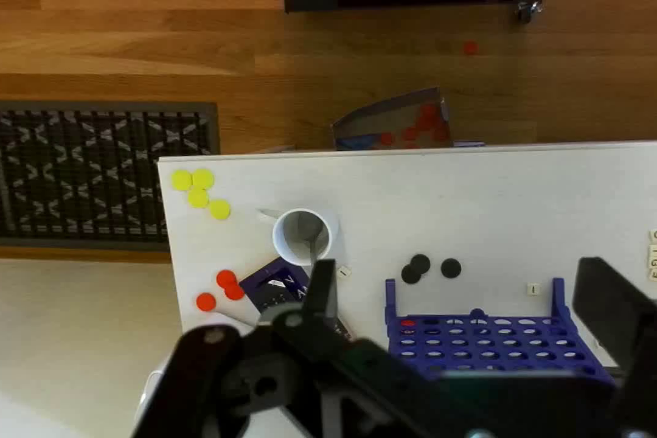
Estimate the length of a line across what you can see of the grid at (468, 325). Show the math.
Real size ≈ 27.0 cm
Endpoints: (385, 323), (577, 329)
Size in pixels = √((577 - 385)² + (329 - 323)²) = 192 px
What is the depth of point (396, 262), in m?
0.71
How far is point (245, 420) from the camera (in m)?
0.11
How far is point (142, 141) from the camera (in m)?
1.31
